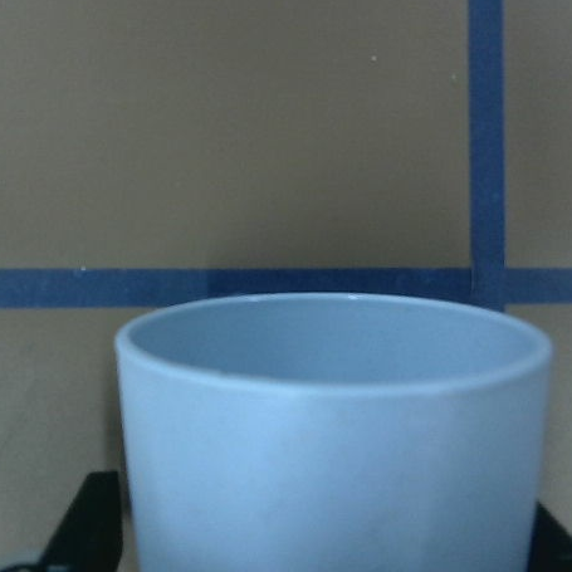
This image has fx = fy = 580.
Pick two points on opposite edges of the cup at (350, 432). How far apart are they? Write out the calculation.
True size ~ 9.6 cm
Edge pixels: (125, 432), (542, 432)
Size in pixels = 542 - 125 = 417 px
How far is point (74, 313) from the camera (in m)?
0.15
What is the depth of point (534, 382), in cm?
13.9
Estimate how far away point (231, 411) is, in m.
0.10
